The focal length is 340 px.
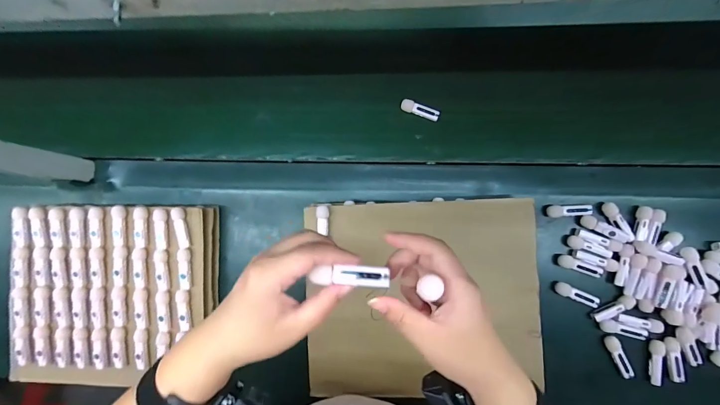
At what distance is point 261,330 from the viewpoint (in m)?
0.25

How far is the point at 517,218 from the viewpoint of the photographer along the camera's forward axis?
0.50 metres

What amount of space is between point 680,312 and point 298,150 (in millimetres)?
640

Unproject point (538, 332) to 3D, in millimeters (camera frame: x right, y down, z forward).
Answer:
(260, 190, 490)

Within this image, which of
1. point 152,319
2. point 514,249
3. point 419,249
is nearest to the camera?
point 419,249

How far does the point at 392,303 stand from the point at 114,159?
0.60 metres

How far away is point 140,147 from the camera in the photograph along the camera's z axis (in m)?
0.79

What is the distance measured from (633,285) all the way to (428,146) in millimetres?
382

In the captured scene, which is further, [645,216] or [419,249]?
[645,216]

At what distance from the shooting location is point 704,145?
0.53 meters

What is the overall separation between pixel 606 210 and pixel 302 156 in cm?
50.6

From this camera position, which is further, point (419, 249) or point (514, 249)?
point (514, 249)

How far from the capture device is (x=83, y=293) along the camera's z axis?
1.828ft

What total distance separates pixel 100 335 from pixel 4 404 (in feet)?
4.75

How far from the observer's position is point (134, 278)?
21.44 inches

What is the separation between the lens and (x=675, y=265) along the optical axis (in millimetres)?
499

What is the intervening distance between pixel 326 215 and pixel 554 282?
379mm

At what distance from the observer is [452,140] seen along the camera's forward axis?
0.57m

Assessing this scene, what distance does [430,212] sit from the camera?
20.77 inches

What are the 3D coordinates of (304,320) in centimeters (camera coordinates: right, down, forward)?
(-4.2, 9.0, 25.7)

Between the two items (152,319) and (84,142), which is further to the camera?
(84,142)

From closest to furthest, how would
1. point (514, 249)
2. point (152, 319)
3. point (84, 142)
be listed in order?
point (514, 249) → point (152, 319) → point (84, 142)

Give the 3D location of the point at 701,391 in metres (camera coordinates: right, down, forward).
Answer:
(0.517, 0.286, 0.507)
